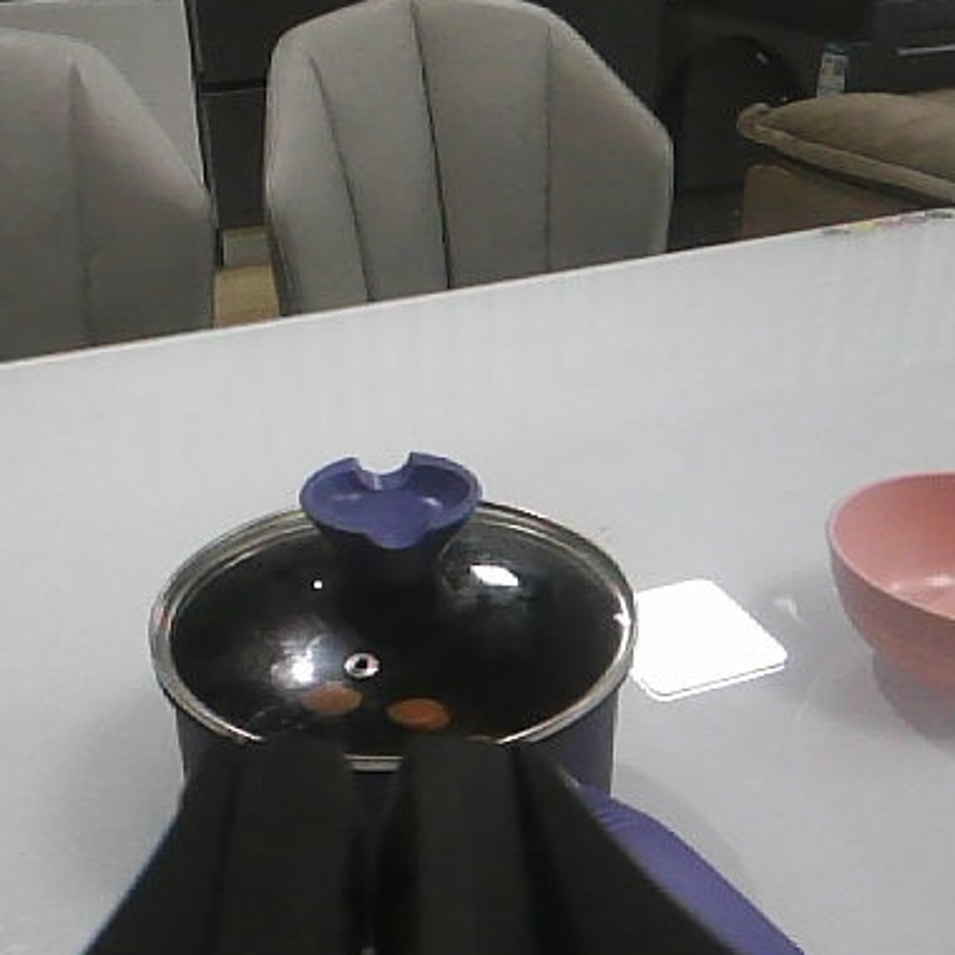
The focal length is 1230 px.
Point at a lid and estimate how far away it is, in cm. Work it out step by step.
Location: (368, 616)
Opposite edges: (154, 657), (614, 565)
Size in pixels = sqrt((614 - 154)^2 + (657 - 565)^2) = 469 px
Real size ≈ 17.0 cm
Distance = focal length * real size / size in pixels = 1230 * 17.0 / 469 = 44.6 cm
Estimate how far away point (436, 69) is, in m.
1.385
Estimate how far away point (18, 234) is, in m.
1.282
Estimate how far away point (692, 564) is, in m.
0.621
